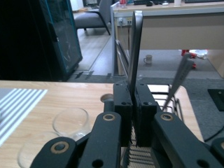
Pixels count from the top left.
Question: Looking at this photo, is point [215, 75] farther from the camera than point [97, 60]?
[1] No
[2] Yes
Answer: 1

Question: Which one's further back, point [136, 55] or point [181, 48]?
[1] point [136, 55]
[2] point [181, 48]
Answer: 2

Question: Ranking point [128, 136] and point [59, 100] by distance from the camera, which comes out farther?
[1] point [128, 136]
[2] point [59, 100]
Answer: 2

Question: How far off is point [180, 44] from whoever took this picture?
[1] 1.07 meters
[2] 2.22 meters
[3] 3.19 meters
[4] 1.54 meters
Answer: 4

